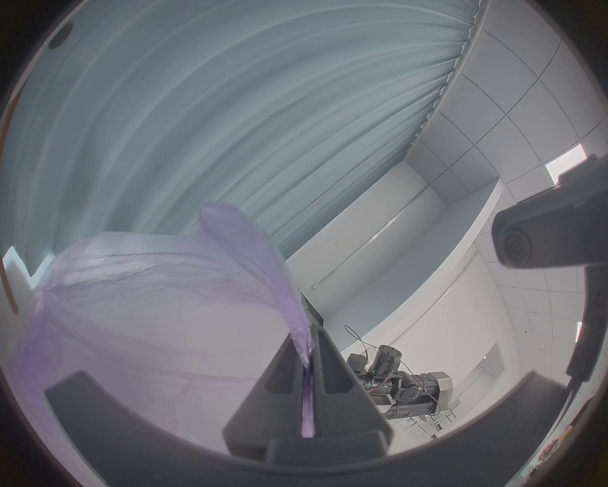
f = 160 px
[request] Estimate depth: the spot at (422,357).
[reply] It's roughly 1.836 meters from the lens.
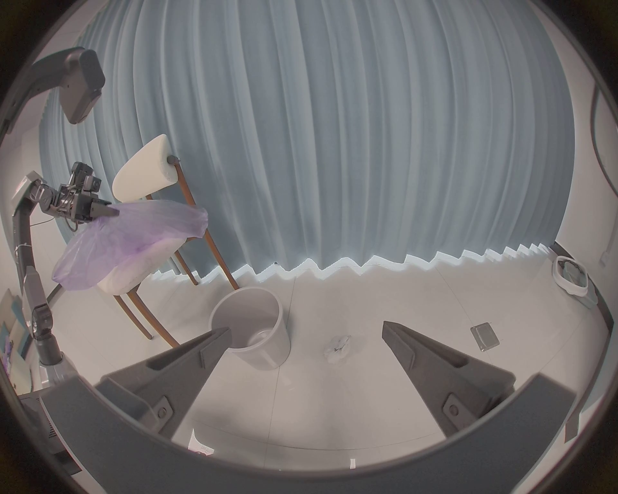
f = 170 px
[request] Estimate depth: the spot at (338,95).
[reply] It's roughly 0.473 meters from the lens.
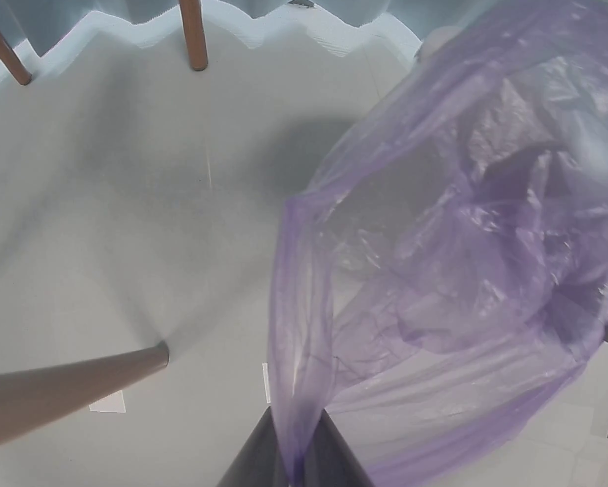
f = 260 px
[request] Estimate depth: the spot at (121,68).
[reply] It's roughly 0.328 meters from the lens.
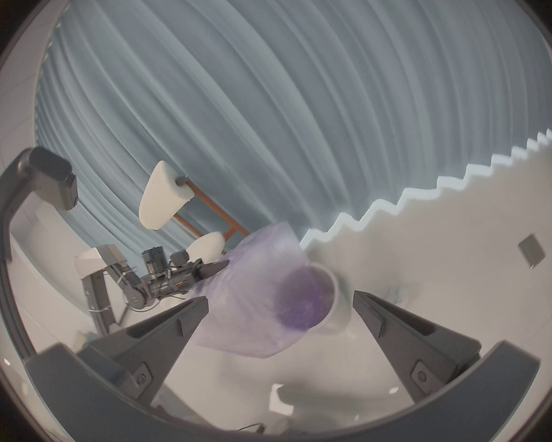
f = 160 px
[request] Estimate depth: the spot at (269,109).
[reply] It's roughly 0.518 meters from the lens.
